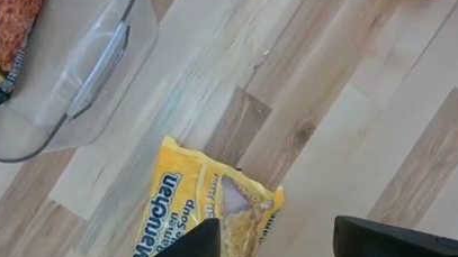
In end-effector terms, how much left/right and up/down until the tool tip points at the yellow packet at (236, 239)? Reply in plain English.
To line the gripper up with the yellow packet at (236, 239), it should move 1.6 centimeters left and 10.1 centimeters down.
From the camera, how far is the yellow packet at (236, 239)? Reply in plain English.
Relative to the camera, the yellow packet at (236, 239) sits at a depth of 30.4 centimeters.
